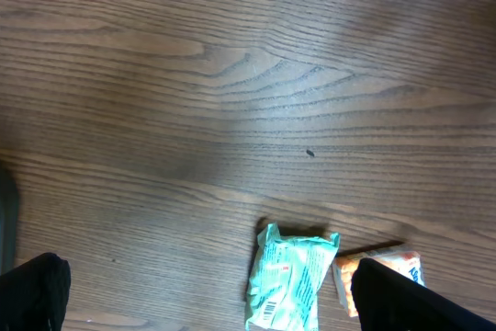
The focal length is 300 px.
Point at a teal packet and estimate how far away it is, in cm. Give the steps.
Location: (293, 257)
Edge pixels: (251, 274), (319, 286)
Size in pixels = √((319 − 251)² + (286 − 274)²) = 69 px
Real size ≈ 6.4 cm
Depth = focal length × real size ÷ size in pixels = 300 × 6.4 ÷ 69 = 27.8 cm
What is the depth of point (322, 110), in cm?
26.4
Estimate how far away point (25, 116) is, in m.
0.268
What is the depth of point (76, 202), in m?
0.287
